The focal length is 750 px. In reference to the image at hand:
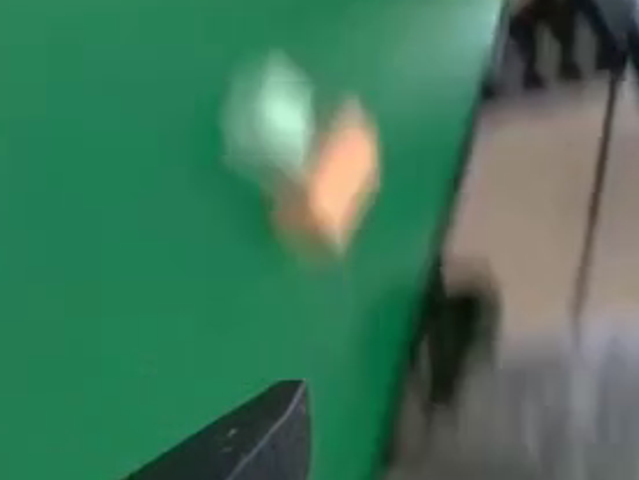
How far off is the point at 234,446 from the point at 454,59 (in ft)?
1.461

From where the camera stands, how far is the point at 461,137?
49.1cm

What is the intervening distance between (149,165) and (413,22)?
0.215 meters

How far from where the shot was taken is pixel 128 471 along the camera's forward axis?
30.4 cm

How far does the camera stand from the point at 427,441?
442 millimetres

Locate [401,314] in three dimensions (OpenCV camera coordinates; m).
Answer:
(0.048, 0.043, 0.433)

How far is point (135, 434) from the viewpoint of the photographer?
0.307 meters

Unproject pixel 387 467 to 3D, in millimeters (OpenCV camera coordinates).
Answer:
(39, 127, 412)

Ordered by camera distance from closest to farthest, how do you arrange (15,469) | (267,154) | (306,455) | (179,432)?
(306,455)
(15,469)
(179,432)
(267,154)

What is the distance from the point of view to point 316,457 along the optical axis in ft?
1.229

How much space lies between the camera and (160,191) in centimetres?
32.7

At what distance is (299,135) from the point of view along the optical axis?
373 mm

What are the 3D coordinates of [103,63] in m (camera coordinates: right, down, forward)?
(-0.084, -0.069, 0.313)

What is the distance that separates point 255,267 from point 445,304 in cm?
13.6

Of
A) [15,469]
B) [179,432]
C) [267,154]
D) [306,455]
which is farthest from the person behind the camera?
[267,154]

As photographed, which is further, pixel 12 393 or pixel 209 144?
pixel 209 144

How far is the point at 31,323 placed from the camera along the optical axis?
0.928 feet

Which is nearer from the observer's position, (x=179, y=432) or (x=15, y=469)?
(x=15, y=469)

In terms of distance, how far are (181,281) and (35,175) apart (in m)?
0.072

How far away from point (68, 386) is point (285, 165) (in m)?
0.142

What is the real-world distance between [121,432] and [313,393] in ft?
0.346

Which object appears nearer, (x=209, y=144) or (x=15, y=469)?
(x=15, y=469)

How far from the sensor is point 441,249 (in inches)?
18.31
